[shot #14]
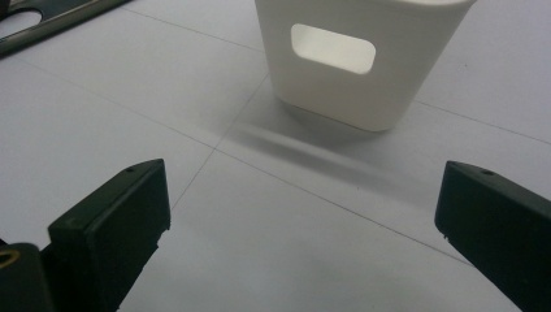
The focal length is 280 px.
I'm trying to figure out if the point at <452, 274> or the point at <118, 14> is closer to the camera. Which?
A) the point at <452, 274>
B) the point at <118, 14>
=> A) the point at <452, 274>
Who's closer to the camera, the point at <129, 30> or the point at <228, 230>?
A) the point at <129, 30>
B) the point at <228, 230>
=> B) the point at <228, 230>
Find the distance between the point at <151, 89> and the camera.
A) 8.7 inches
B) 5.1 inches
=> A) 8.7 inches
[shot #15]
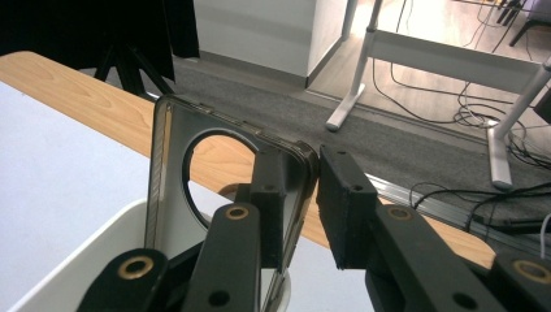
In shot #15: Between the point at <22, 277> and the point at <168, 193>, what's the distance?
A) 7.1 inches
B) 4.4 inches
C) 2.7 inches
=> A) 7.1 inches
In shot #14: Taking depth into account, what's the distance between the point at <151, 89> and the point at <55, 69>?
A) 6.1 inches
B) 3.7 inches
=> B) 3.7 inches
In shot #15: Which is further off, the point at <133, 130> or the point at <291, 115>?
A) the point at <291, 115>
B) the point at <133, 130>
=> A) the point at <291, 115>
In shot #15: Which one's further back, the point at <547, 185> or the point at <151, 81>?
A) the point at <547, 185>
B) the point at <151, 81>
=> B) the point at <151, 81>
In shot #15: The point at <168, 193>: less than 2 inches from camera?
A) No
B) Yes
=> A) No
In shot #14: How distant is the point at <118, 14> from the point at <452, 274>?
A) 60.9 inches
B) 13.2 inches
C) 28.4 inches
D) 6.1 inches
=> B) 13.2 inches
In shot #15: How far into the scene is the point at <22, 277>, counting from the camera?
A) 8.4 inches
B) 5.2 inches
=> A) 8.4 inches
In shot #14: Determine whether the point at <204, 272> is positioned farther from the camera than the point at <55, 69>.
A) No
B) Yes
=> A) No
